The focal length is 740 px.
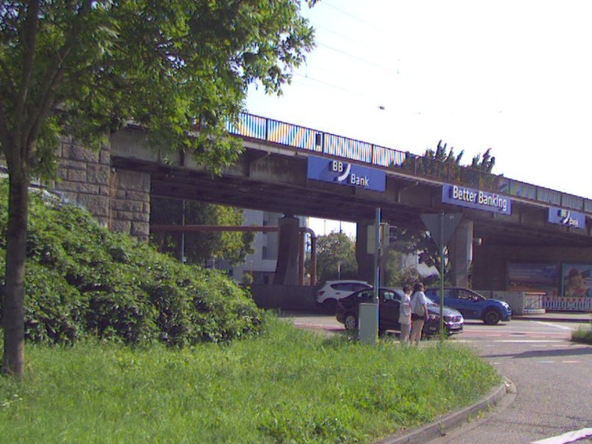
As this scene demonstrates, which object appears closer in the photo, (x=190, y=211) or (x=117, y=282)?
(x=117, y=282)

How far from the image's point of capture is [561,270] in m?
54.9

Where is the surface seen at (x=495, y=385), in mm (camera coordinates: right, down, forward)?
(2943, 2316, 10804)

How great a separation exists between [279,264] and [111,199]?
1685 centimetres

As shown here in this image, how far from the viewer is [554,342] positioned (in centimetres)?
2103

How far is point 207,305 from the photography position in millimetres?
13012

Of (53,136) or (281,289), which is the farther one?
(281,289)

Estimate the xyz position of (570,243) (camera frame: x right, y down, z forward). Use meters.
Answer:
(20.20, 1.58, 55.11)

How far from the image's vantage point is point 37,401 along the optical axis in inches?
290

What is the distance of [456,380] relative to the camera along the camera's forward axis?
32.1ft

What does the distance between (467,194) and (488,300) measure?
8.91 meters

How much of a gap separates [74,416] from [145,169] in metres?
21.7

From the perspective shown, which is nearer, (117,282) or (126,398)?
(126,398)

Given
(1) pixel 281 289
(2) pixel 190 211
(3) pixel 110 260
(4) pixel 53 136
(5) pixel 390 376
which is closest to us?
(5) pixel 390 376

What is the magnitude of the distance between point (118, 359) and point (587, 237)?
5086 centimetres

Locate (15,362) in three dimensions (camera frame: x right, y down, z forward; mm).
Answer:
(-3063, 1477, 7830)

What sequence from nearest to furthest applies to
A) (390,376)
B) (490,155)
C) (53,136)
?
1. (390,376)
2. (53,136)
3. (490,155)

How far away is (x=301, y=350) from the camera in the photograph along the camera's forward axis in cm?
1211

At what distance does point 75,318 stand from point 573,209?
41.0 metres

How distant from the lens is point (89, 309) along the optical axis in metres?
11.2

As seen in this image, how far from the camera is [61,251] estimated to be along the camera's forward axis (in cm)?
1220

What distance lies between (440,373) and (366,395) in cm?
204

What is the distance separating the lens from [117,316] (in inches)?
440
